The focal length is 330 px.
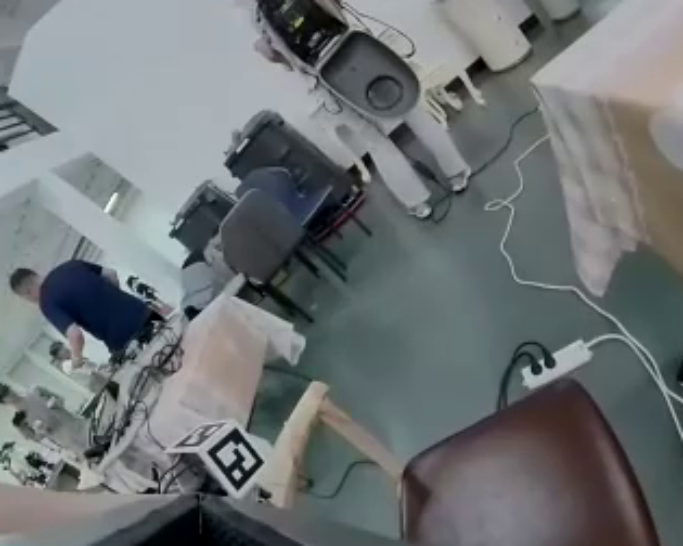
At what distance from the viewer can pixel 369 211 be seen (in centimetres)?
257.8

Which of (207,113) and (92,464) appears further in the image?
(207,113)

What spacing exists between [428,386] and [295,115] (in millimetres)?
2599

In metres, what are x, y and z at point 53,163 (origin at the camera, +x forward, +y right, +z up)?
(2.318, -2.604, 1.234)

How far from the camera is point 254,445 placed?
31.5 centimetres

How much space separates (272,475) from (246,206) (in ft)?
4.75

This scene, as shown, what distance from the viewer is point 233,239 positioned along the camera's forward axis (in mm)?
1599

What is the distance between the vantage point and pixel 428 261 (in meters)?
1.72

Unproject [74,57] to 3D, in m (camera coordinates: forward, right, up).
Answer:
(2.281, -2.289, 2.306)

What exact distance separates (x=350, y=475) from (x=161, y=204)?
330.9 centimetres

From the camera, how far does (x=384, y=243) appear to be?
6.926ft

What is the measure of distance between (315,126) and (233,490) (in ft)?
10.21

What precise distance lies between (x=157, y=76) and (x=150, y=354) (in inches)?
110.06

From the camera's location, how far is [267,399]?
170.3 cm

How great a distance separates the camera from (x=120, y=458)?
0.80 m

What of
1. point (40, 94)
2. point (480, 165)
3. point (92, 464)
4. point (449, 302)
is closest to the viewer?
point (92, 464)

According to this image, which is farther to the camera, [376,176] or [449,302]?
[376,176]

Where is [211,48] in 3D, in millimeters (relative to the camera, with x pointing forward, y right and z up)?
(2543, -948, 2023)

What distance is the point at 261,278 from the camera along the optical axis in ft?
5.77

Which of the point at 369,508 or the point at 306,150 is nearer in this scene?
the point at 369,508

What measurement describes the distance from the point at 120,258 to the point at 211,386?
2.33 meters

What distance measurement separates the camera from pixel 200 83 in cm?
267.0

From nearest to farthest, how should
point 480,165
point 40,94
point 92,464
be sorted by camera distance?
point 92,464
point 480,165
point 40,94
